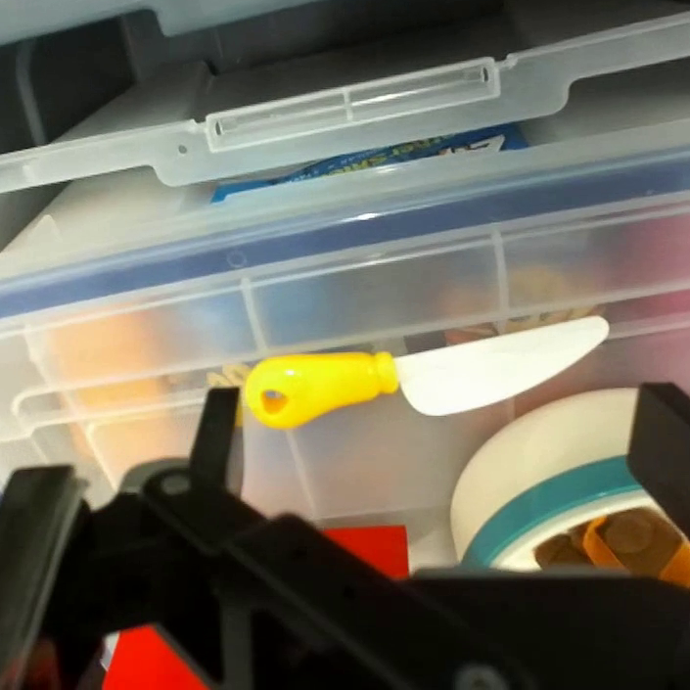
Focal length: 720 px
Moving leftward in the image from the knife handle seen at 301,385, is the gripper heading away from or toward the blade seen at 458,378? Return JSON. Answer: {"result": "away from"}
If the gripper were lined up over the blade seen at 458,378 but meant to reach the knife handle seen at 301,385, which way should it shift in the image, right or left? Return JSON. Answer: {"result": "left"}
